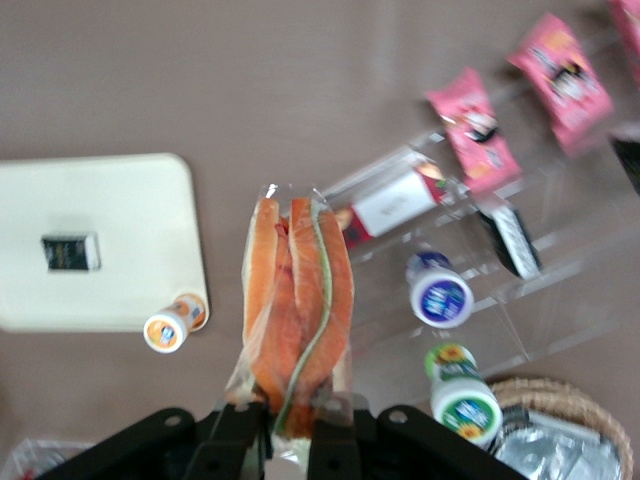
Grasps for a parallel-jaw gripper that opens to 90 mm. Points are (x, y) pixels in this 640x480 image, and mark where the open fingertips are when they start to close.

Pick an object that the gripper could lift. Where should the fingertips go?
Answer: [[71, 226], [79, 273]]

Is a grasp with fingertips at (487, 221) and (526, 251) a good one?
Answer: No

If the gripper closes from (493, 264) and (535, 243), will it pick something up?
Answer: Yes

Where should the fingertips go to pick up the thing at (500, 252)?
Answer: [[483, 245], [529, 224]]

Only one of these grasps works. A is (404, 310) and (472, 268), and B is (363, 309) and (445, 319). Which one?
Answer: A

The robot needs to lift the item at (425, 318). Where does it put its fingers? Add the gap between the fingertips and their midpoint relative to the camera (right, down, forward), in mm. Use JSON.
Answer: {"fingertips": [[401, 302], [473, 275]], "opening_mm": 76, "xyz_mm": [114, 49, 390]}

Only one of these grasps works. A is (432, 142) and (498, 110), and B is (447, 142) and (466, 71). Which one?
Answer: A

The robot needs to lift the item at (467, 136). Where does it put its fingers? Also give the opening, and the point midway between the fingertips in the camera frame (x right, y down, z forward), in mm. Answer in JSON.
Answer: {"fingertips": [[440, 149], [497, 118]], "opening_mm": 70, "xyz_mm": [167, -124, 446]}

